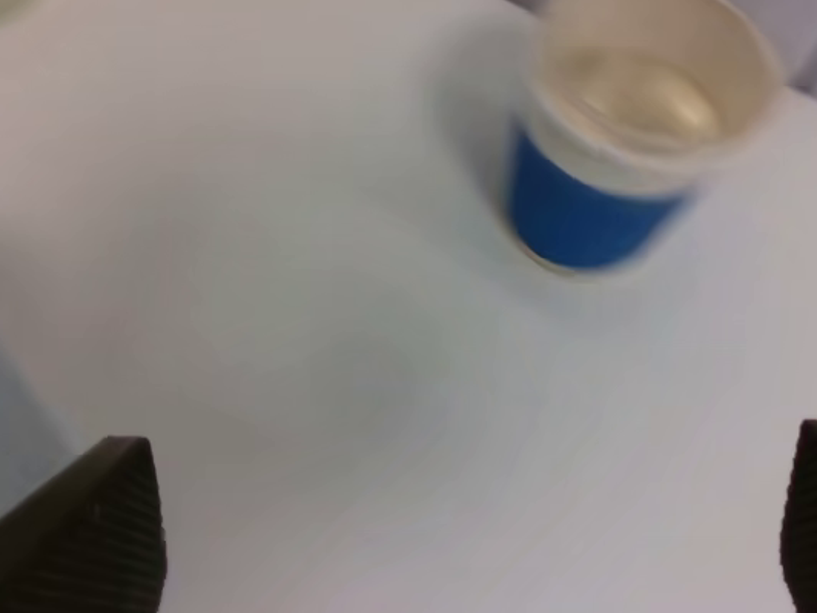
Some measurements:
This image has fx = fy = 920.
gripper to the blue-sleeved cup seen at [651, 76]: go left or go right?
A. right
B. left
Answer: A. right
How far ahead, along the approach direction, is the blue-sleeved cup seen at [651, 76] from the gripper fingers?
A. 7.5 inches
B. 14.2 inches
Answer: A. 7.5 inches
